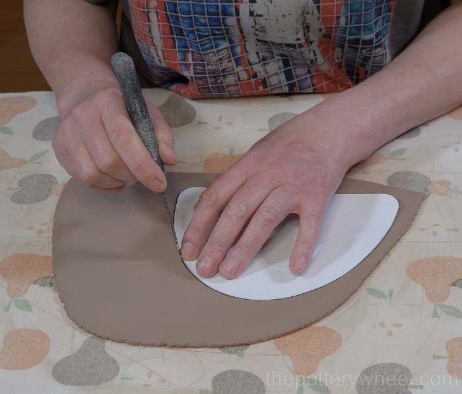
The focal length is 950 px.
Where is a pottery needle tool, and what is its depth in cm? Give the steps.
Pixel: (138, 115)
Opposite edges: (119, 52), (180, 254)
Span in the image = sqrt((180 - 119)^2 + (254 - 52)^2) = 211 px
Real span ≈ 16.7 cm
Depth = focal length * real span / span in the image = 950 * 16.7 / 211 = 75.2 cm
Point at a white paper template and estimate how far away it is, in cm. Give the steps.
Pixel: (327, 261)
Opposite edges: (190, 268), (392, 223)
Span in the image = sqrt((392 - 190)^2 + (268 - 223)^2) = 207 px
Real span ≈ 16.6 cm
Depth = focal length * real span / span in the image = 950 * 16.6 / 207 = 76.2 cm
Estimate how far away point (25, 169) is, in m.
0.882
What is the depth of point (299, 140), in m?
0.826
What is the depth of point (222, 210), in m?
0.793
